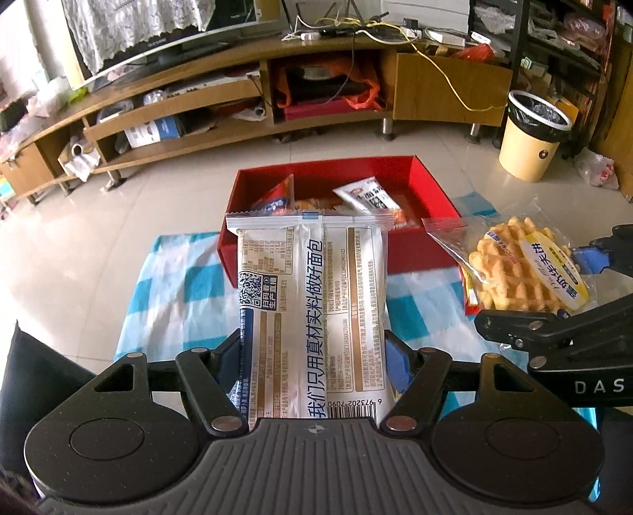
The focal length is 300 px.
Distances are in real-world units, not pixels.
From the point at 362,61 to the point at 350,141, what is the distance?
309mm

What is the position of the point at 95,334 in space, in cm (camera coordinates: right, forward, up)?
(-59.4, 61.5, -17.9)

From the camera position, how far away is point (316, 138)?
3.378ft

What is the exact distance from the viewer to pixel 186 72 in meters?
0.680

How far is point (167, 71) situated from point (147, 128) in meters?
0.238

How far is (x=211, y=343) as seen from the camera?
309mm

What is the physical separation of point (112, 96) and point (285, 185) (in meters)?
0.857

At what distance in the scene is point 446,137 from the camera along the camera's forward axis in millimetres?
1015

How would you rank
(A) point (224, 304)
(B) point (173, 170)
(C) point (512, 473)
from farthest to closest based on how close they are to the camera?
(B) point (173, 170), (A) point (224, 304), (C) point (512, 473)

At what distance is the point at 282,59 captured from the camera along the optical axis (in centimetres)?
76.6

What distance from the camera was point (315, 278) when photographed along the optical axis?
0.147 meters

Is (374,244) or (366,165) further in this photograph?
(366,165)

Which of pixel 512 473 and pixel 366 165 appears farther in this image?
pixel 366 165

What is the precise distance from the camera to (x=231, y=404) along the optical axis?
0.224 ft

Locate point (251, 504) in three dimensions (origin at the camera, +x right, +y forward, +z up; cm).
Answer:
(-1.1, 3.7, -4.0)

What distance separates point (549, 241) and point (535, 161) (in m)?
0.942

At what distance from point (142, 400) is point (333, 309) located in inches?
3.89

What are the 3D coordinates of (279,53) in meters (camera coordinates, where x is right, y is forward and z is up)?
(-0.110, 0.696, 0.628)

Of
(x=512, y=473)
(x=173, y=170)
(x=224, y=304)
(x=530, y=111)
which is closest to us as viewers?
(x=512, y=473)

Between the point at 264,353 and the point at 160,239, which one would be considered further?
the point at 160,239

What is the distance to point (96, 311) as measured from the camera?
0.658 metres

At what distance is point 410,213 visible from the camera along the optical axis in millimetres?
434

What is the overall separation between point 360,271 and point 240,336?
68 mm
